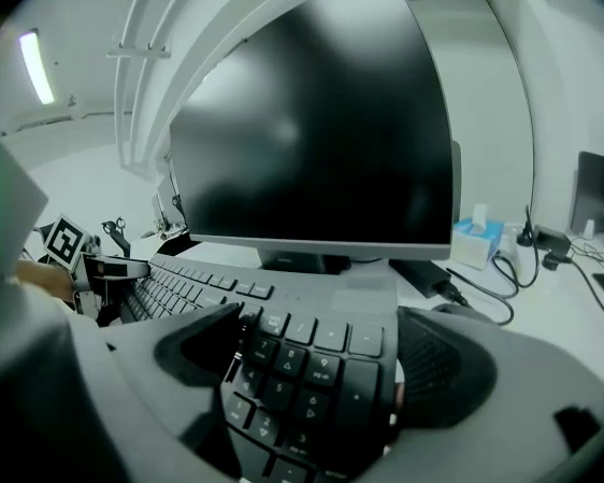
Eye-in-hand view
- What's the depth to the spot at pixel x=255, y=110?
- 166 millimeters
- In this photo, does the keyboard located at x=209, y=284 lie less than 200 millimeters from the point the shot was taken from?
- yes
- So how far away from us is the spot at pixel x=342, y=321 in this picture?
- 94 millimeters
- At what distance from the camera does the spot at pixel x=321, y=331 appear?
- 91 millimeters
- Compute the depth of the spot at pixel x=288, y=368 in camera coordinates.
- 80 millimeters
